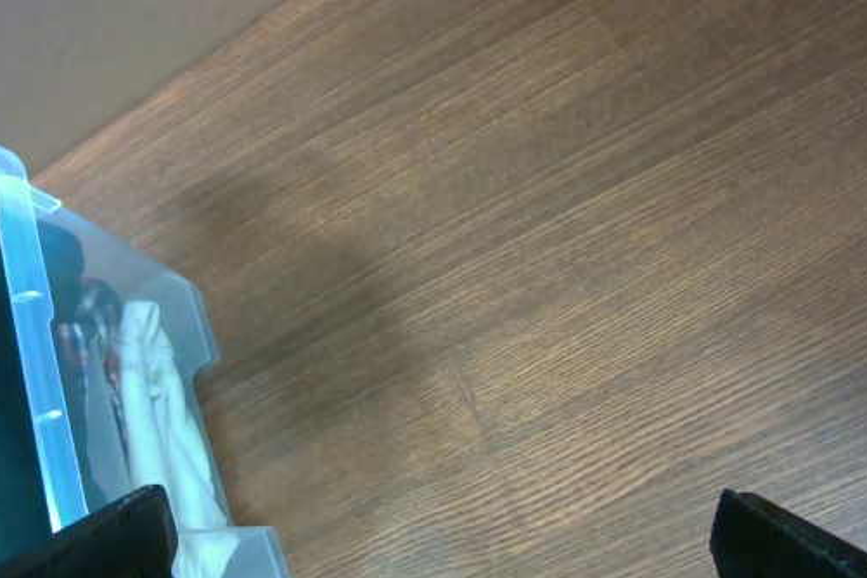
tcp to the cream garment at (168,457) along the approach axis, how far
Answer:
0.147 meters
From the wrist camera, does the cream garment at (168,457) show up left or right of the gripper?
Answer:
left
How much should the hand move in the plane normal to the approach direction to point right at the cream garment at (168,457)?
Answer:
0.143 meters to the left, then 0.110 meters down
